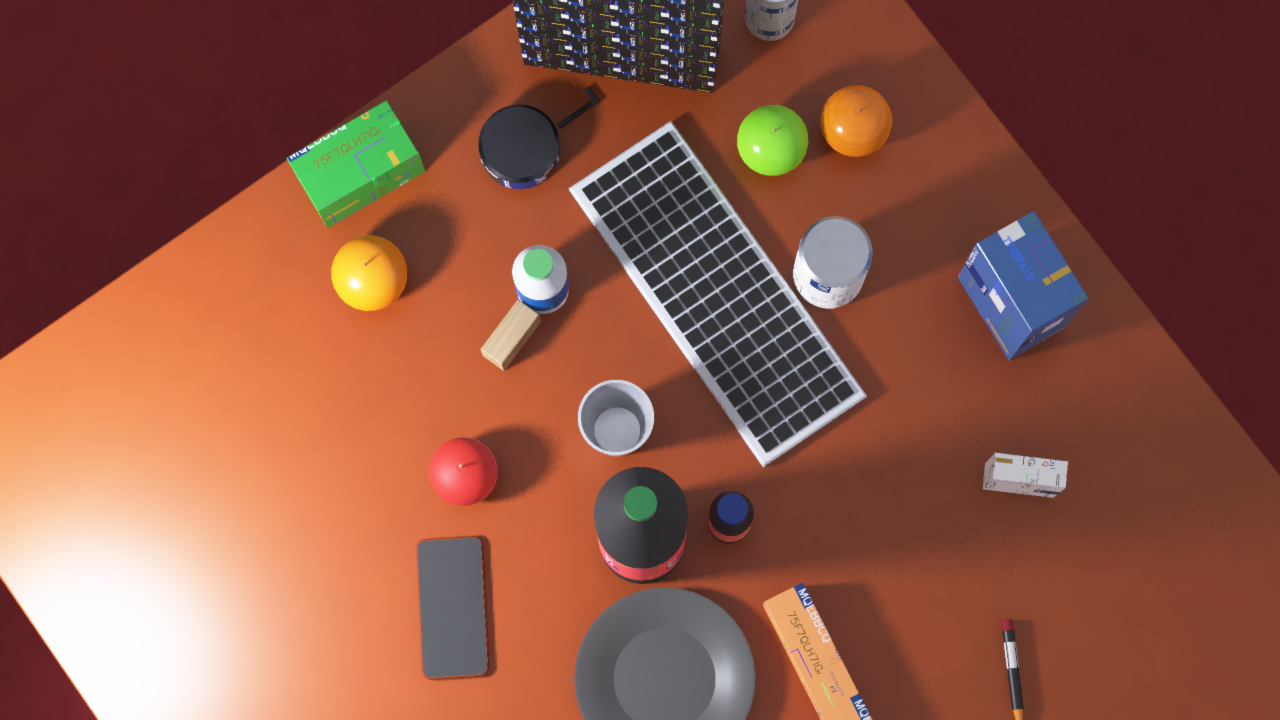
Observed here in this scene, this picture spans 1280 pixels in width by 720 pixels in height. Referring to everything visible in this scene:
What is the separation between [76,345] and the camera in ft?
8.354

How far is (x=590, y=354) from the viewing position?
2.541 meters

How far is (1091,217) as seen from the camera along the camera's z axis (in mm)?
3437

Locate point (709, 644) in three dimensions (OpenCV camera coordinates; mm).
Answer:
(71, 290, 2478)

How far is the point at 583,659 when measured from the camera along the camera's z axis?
2.464 metres

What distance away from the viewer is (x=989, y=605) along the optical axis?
8.169ft

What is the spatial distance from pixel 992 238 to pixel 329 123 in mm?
1345

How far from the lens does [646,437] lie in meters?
2.437

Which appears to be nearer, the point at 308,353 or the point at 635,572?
the point at 635,572

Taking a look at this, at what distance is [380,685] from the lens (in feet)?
8.132

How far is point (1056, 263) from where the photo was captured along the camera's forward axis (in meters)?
2.397

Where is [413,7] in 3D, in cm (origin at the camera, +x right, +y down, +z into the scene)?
(-32.6, -50.7, 350.1)

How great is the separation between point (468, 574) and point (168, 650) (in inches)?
12.43

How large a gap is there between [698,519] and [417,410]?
12.33 inches

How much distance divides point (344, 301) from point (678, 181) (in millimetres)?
371

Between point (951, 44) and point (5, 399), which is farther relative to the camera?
point (951, 44)

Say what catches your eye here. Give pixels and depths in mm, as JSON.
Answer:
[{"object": "marker", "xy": [1012, 668], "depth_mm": 2466}, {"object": "box", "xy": [1025, 475], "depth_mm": 2435}]
